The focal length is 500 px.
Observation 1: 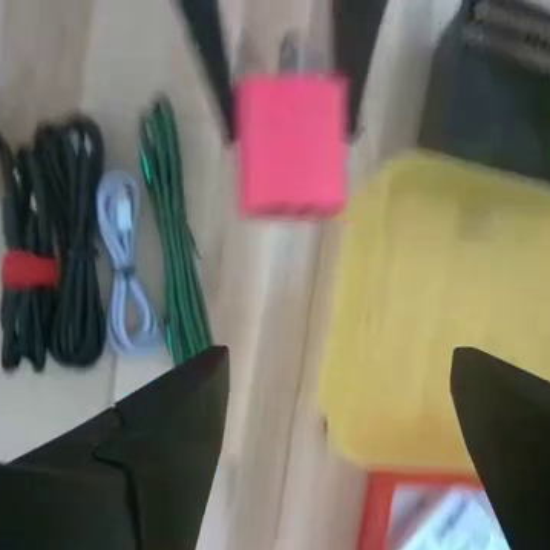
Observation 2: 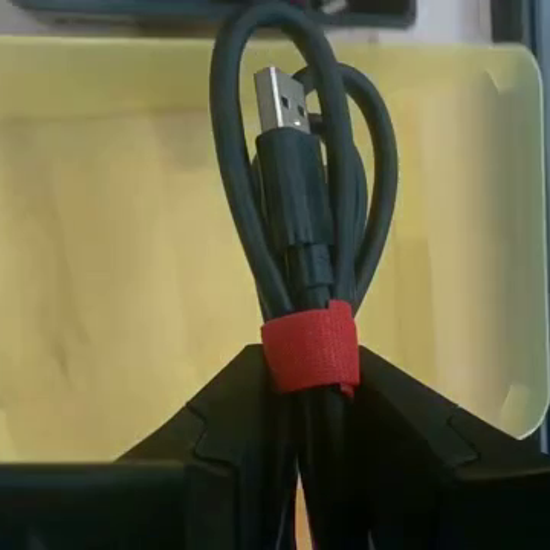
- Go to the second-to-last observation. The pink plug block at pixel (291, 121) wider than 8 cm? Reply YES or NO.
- NO
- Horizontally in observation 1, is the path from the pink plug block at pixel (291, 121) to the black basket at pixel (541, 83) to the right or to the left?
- right
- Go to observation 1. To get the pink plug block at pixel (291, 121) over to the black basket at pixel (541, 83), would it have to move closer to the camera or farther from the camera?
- farther
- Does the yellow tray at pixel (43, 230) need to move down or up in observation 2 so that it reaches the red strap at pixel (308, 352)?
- down
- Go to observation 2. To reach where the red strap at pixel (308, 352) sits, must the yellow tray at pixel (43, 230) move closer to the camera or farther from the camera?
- closer
